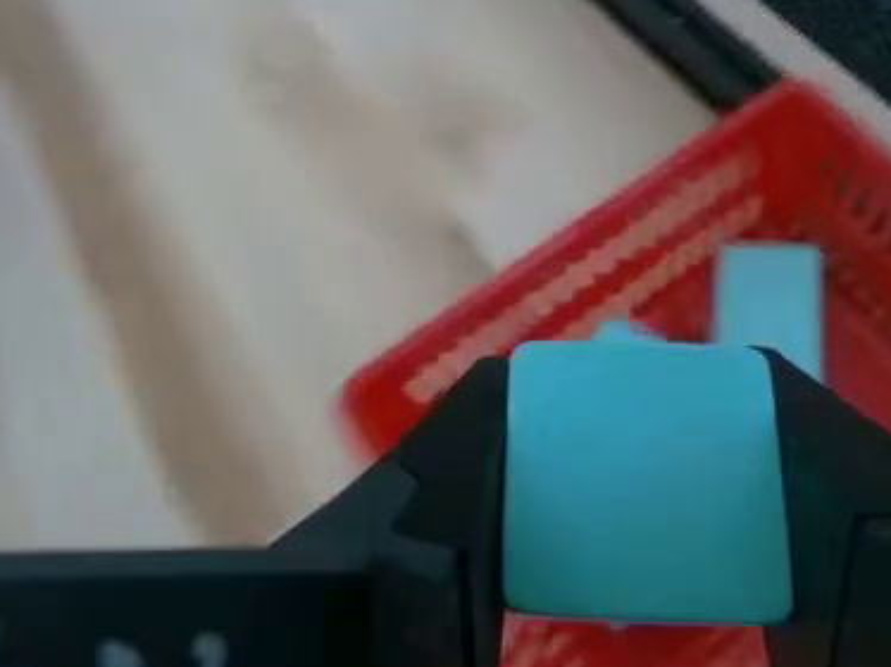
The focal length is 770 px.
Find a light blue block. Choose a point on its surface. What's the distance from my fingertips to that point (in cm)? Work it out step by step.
Where the fingertips would meet: at (600, 393), depth: about 10.9 cm
Light blue block: at (644, 489), depth: about 7.8 cm
Ahead = object depth - fingertip depth = 7.8 - 10.9 = -3.1 cm
Right of the fingertips: about 0.1 cm
Down from the fingertips: about 0.5 cm
Total distance = sqrt(ahead^2 + right^2 + down^2) = sqrt((-3.1)^2 + 0.1^2 + 0.5^2) = 3.1 cm
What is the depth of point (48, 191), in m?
0.33
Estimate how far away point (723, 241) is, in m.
0.24
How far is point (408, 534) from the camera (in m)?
0.06
